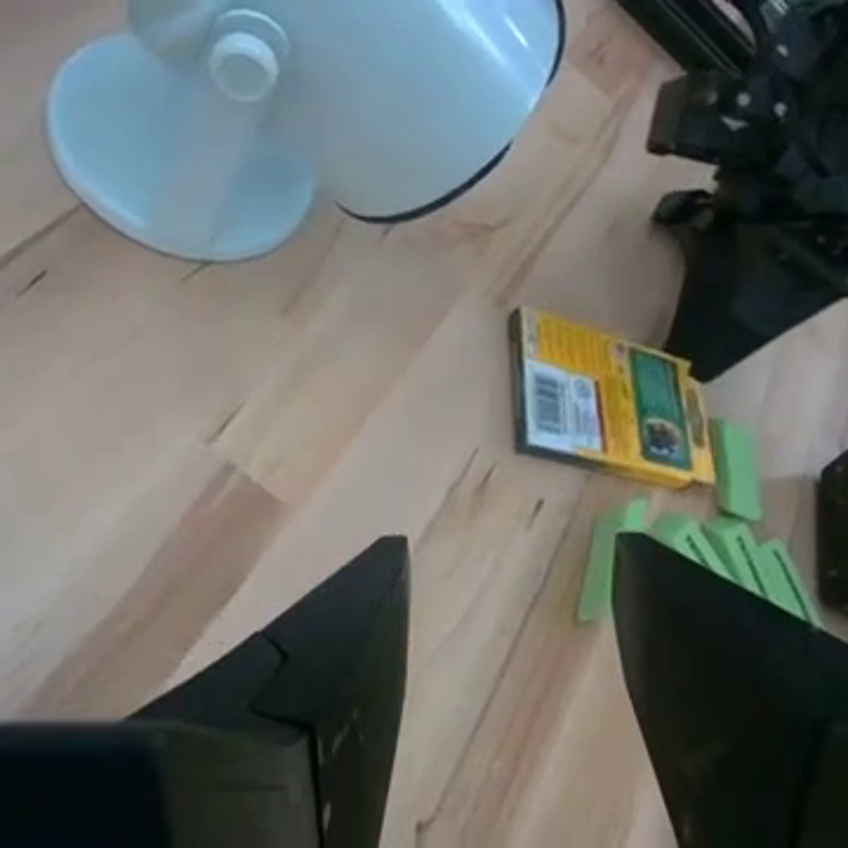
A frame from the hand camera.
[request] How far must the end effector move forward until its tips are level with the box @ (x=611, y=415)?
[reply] 24.6 centimetres.
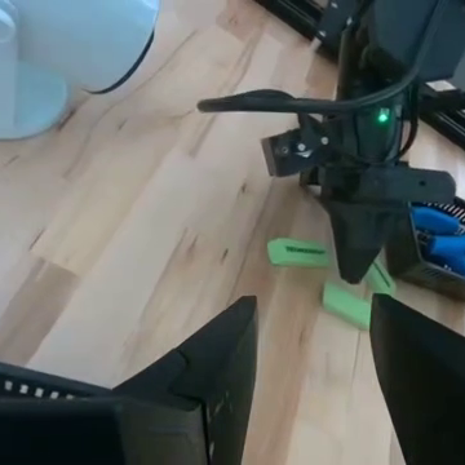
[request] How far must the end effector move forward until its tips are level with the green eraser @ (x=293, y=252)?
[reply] 25.4 centimetres.
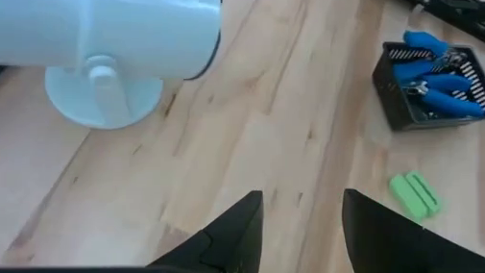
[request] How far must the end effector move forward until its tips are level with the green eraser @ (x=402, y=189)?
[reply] 22.7 centimetres.
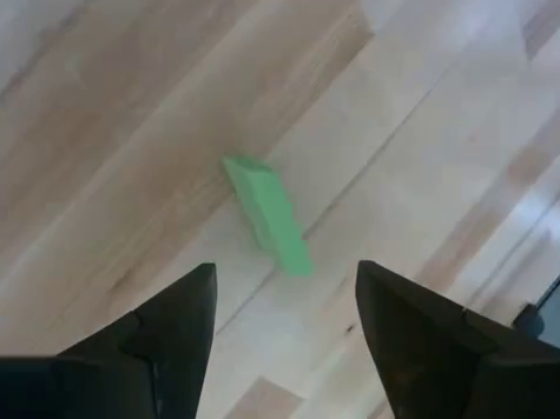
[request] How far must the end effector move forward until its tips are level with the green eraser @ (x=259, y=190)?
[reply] 3.9 centimetres.
